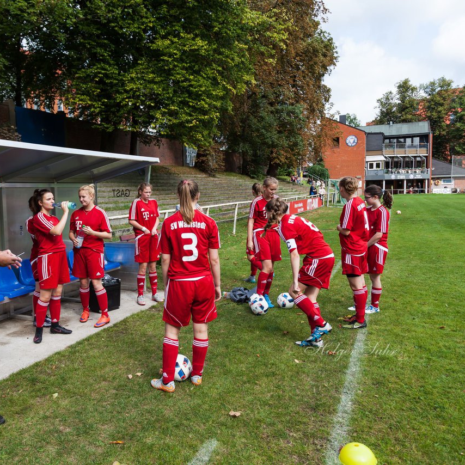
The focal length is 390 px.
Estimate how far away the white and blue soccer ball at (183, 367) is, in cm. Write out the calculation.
Edges: (183, 355), (180, 381)
Real span: about 27.3 cm
Span in pixels = sqrt((183 - 180)^2 + (381 - 355)^2) = 26 px
Distance from the camera = focal length * real span / span in pixels = 390 * 27.3 / 26 = 409.5 cm
